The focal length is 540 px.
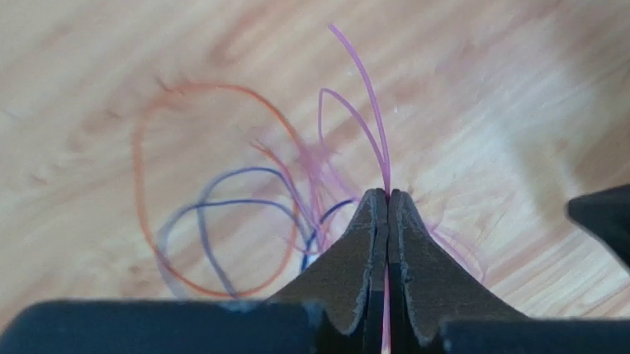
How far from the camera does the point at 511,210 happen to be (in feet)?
1.156

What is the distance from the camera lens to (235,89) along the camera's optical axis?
375 millimetres

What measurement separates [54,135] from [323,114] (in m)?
0.190

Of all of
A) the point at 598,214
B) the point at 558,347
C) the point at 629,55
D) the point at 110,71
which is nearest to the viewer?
the point at 558,347

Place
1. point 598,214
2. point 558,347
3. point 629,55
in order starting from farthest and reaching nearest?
point 629,55 → point 598,214 → point 558,347

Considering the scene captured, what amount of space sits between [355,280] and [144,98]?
1.095 feet

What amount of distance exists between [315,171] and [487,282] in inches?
5.53

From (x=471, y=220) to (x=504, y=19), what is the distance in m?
0.138

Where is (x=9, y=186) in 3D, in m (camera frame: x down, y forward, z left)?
(0.006, 0.410, 0.213)

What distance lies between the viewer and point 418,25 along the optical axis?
349mm

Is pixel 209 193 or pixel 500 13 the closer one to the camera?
pixel 500 13

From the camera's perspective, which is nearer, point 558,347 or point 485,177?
point 558,347

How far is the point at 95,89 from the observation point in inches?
15.44

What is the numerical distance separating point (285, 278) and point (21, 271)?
18.8 centimetres

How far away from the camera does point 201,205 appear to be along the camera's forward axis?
0.388m

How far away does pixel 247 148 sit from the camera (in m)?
0.379

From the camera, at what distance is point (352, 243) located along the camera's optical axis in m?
0.104

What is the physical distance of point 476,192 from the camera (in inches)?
13.97

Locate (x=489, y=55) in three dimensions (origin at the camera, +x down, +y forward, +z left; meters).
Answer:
(-0.081, 0.343, -0.117)

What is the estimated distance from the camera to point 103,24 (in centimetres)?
38.6

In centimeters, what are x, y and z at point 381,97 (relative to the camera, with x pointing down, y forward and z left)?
(-5.4, 35.9, -4.6)

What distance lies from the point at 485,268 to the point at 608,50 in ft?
0.555

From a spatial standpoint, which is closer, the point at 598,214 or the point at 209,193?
the point at 598,214
